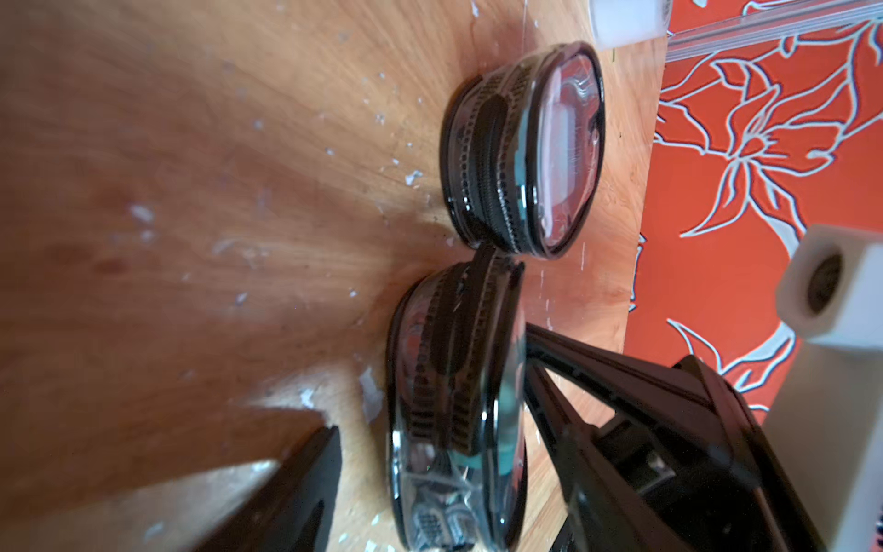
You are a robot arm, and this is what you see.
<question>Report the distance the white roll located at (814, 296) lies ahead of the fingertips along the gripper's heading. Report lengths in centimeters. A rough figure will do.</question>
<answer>2</answer>
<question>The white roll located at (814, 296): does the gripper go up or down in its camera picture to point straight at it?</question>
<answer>up</answer>
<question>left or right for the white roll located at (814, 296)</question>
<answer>right</answer>
